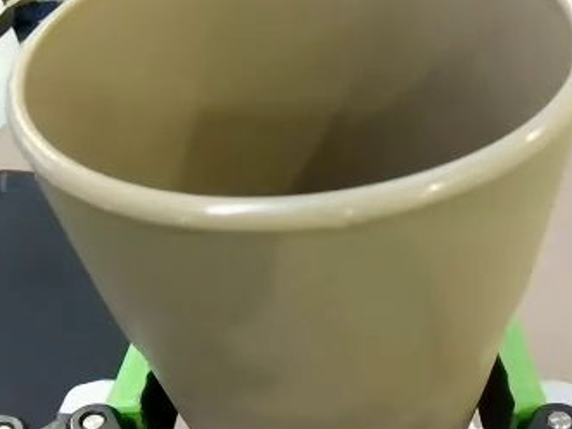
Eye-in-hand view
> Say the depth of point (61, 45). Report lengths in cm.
8.8 cm from the camera.
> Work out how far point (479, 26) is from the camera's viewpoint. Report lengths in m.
The depth is 0.097 m.
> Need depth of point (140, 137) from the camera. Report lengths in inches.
Looks like 4.3 in.
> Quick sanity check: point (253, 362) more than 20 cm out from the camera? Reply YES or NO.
NO
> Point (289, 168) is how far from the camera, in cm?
Its depth is about 13.4 cm.
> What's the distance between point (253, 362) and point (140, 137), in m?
Estimated: 0.052 m.
